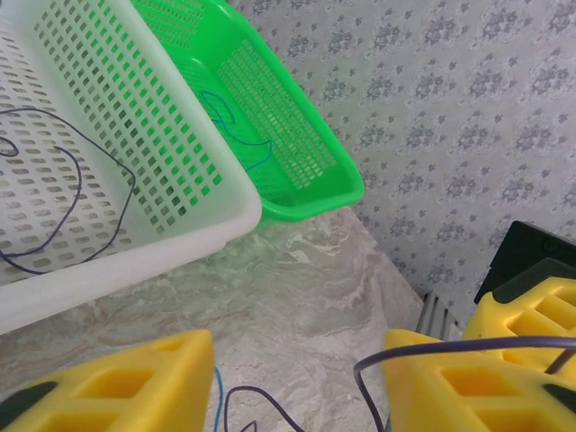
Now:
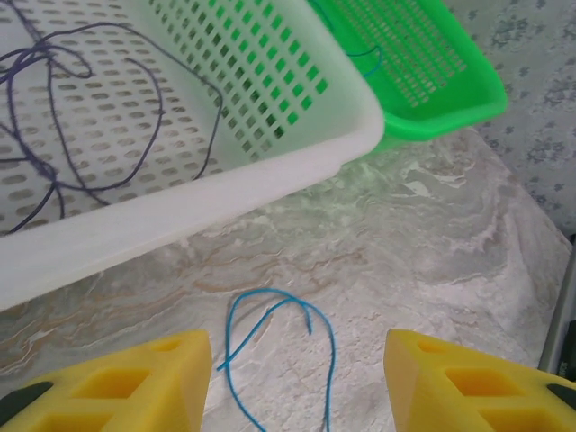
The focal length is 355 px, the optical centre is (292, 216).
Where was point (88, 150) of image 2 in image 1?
[5, 219]
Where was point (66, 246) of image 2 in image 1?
[22, 300]
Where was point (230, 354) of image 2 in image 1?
hidden
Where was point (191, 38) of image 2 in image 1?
[111, 128]
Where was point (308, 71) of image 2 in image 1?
[207, 167]
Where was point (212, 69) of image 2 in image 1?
[128, 155]
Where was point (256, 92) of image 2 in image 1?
[164, 177]
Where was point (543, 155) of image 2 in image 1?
[400, 230]
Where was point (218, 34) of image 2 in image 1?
[135, 128]
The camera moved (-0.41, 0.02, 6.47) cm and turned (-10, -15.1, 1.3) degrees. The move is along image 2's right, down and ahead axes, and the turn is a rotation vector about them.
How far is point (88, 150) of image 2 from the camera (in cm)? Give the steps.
In image 1: (5, 219)
Lens distortion: small
Without the rotation = (5, 219) rotated by (10, 15.1, -1.3) degrees = (132, 165)
Parallax in x = 132 - 88 = 44 px
Pixels from centre = 132 - 292 = -160 px
Depth = (focal length * move right - pixels from centre * move ahead) / parallax = (355 * (-0.41) - (-160) * 6.47) / 44 = (-145.55 - (-1035.2)) / 44 = 889.65 / 44 = 20.2 cm
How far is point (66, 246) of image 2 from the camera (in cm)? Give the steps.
In image 1: (22, 300)
Lens distortion: small
Without the rotation = (22, 300) rotated by (10, 15.1, -1.3) degrees = (153, 233)
Parallax in x = 153 - 66 = 87 px
Pixels from centre = 153 - 292 = -139 px
Depth = (focal length * move right - pixels from centre * move ahead) / parallax = (355 * (-0.41) - (-139) * 6.47) / 87 = (-145.55 - (-899.33)) / 87 = 753.78 / 87 = 8.7 cm
